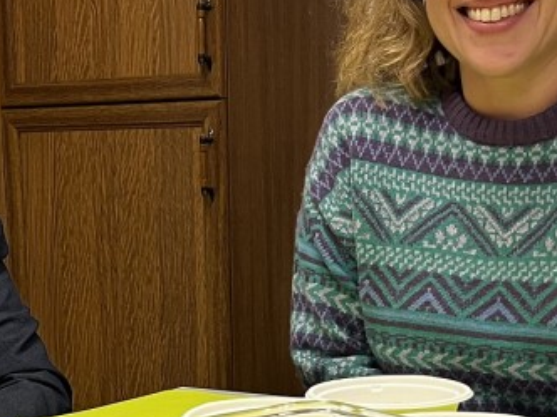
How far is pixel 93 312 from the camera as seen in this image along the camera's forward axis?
3287 millimetres

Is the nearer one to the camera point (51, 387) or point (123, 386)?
point (51, 387)

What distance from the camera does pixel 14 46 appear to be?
132 inches

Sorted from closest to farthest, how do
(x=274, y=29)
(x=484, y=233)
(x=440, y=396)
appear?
(x=440, y=396)
(x=484, y=233)
(x=274, y=29)

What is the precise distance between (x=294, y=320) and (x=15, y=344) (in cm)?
44

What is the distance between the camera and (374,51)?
71.1 inches

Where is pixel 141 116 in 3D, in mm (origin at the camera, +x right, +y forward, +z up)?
(-368, 3136, 247)

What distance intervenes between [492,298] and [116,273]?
1.82m

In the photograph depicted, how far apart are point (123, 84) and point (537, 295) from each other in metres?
1.84

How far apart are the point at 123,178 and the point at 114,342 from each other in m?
0.46

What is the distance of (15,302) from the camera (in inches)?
73.3

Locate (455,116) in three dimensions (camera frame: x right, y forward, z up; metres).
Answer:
(0.25, 1.66, 0.13)

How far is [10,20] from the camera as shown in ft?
11.0

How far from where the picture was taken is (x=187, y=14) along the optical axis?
9.93 ft

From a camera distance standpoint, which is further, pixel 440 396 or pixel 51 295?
pixel 51 295

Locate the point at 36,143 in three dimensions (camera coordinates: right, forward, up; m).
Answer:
(-0.70, 3.34, 0.19)

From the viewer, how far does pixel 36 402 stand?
1.71m

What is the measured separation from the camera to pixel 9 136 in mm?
3398

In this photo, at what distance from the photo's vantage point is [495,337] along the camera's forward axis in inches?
61.2

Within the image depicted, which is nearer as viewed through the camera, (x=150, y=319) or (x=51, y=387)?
(x=51, y=387)

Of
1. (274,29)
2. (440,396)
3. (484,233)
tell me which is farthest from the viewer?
(274,29)

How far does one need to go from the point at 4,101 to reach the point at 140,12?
0.56m

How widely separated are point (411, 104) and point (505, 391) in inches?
16.9
